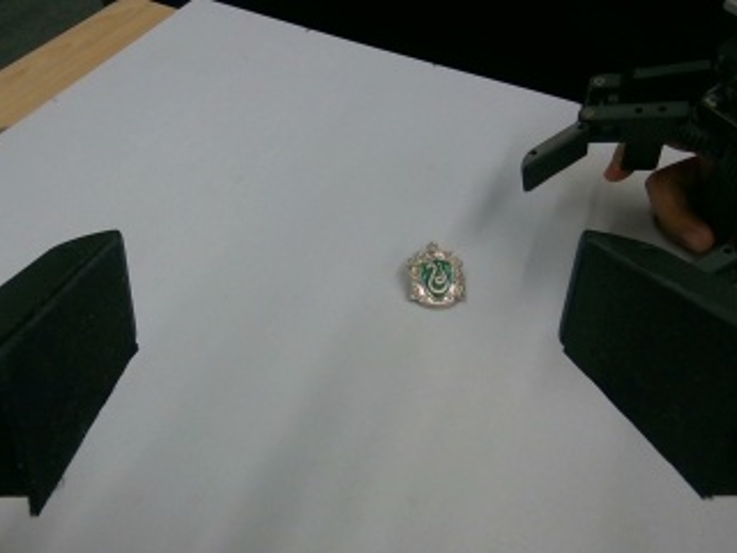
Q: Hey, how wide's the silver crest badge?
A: 0.031 metres
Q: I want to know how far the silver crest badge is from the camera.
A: 0.291 metres
